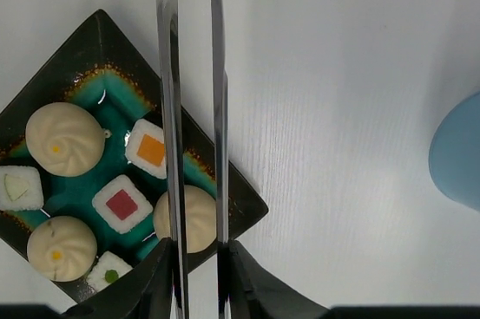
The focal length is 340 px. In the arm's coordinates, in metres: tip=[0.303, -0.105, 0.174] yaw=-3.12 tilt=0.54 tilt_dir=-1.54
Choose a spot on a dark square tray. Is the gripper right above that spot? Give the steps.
Dark square tray: pixel (93, 30)
Spot straight below the gripper: (206, 170)
Error right in the picture ≈ -0.083 m
Error up in the picture ≈ 0.106 m
Picture right, in the arm's axes = (cos(yaw), sin(yaw)) = (cos(-3.12), sin(-3.12)) = (-1.000, -0.022)
Picture up, in the arm's axes = (-sin(yaw), cos(yaw)) = (0.022, -1.000)
Move = error right × picture right + error up × picture up = -0.083 × (-1.000, -0.022) + 0.106 × (0.022, -1.000) = (0.085, -0.104) m
Goal = tip + move = (0.303, -0.105) + (0.085, -0.104) = (0.388, -0.209) m
Length of the move = √(0.085² + (-0.104)²) = 0.134 m
Lined up (within 0.02 m)? 0.134 ≥ 0.02, so no
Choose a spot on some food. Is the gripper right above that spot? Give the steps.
Food: pixel (121, 204)
Spot straight below the gripper: (206, 170)
Error right in the picture ≈ -0.069 m
Error up in the picture ≈ -0.026 m
Picture right, in the arm's axes = (cos(yaw), sin(yaw)) = (cos(-3.12), sin(-3.12)) = (-1.000, -0.022)
Picture up, in the arm's axes = (-sin(yaw), cos(yaw)) = (0.022, -1.000)
Move = error right × picture right + error up × picture up = -0.069 × (-1.000, -0.022) + (-0.026) × (0.022, -1.000) = (0.068, 0.028) m
Goal = tip + move = (0.303, -0.105) + (0.068, 0.028) = (0.371, -0.077) m
Length of the move = √(0.068² + 0.028²) = 0.074 m
Lined up (within 0.02 m)? 0.074 ≥ 0.02, so no
